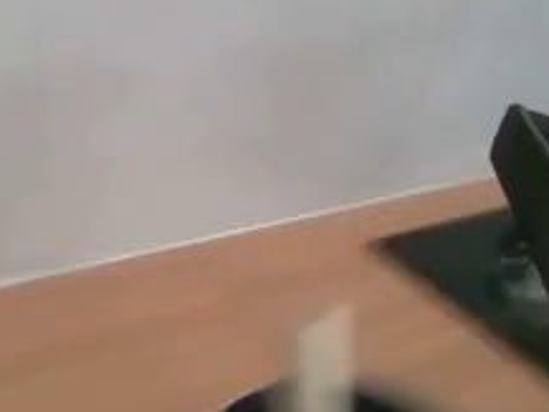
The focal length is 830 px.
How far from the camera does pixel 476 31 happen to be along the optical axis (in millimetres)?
1061

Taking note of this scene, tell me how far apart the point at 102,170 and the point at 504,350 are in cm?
42.9

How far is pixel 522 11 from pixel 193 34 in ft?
1.413

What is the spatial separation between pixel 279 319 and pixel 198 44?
28.6cm

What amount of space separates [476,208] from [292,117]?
292 millimetres

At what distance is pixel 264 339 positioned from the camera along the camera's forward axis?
77.8 cm

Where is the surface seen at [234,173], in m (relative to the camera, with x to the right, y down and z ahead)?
(-0.049, -0.037, 0.928)

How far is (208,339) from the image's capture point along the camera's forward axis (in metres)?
0.759

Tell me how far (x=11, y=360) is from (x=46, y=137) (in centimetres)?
22.1

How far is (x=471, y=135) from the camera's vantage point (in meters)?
1.162

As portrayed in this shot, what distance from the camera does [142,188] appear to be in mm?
864

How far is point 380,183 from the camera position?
1.084 metres

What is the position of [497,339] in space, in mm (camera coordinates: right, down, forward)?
(210, 129, 848)

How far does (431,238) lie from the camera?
100.5 centimetres

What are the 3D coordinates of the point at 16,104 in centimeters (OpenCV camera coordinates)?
(-24.3, -9.5, 74.2)

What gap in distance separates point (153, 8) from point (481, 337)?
0.450 metres

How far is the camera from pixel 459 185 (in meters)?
1.170

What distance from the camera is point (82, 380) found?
26.63 inches
